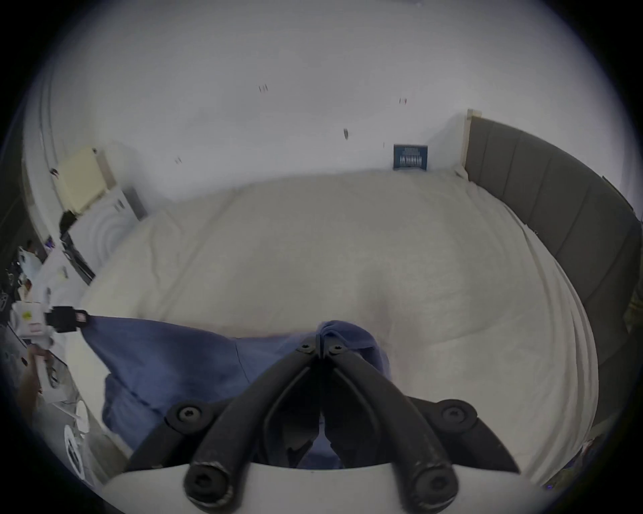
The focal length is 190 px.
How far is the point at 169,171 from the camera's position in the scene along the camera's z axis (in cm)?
88.6

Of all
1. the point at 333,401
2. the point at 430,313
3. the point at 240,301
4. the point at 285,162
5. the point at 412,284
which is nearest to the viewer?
the point at 333,401

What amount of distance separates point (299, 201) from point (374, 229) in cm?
29.9

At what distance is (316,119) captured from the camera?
0.711 metres

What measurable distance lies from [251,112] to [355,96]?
1.581 ft

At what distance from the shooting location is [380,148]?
778 millimetres

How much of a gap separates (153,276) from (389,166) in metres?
1.084

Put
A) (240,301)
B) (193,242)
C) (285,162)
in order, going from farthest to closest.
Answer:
(285,162), (193,242), (240,301)

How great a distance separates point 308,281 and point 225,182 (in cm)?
91.1

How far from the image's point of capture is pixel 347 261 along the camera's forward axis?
402 millimetres

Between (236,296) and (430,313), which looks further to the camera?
(236,296)

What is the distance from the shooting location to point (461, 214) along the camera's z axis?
45.0 cm

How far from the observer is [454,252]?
0.361 m

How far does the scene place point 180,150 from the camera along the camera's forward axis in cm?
79.6

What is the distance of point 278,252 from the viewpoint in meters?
0.457

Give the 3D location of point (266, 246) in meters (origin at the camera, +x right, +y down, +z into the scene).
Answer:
(-0.143, -0.029, 0.482)

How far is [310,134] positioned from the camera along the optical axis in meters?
0.764

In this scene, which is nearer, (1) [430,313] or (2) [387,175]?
(1) [430,313]

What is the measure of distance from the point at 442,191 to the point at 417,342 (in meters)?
0.562

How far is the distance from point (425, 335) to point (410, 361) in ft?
0.162

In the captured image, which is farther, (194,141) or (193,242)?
(194,141)

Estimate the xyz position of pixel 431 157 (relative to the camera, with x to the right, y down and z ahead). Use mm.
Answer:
(549, -497, 763)

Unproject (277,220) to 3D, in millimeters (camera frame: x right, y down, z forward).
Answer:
(-135, -113, 567)
